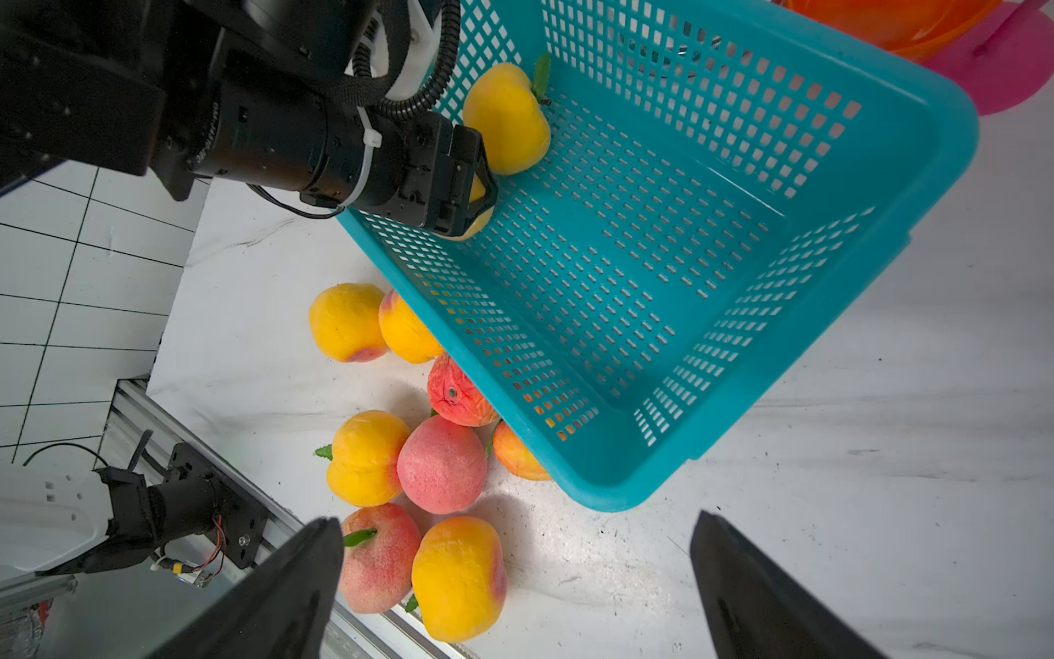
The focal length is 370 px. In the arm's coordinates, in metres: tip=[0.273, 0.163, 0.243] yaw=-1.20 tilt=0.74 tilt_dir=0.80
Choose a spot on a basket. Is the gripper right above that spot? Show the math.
Basket: at (799, 319)
Spot straight below the gripper: (597, 467)
Offset right in the image ≈ 0.102 m
Offset up in the image ≈ 0.072 m
Image right, in the arm's axes = (cos(yaw), sin(yaw)) = (cos(-1.20), sin(-1.20)) = (0.362, -0.932)
Image up, in the arm's axes = (-sin(yaw), cos(yaw)) = (0.932, 0.362)
Move = offset right × image right + offset up × image up = 0.102 × (0.362, -0.932) + 0.072 × (0.932, 0.362) = (0.104, -0.069) m
Goal = tip + move = (0.273, 0.163) + (0.104, -0.069) = (0.377, 0.094) m
Distance to move = √(0.104² + (-0.069)²) = 0.125 m
Lined up (within 0.02 m)? 0.125 ≥ 0.02, so no
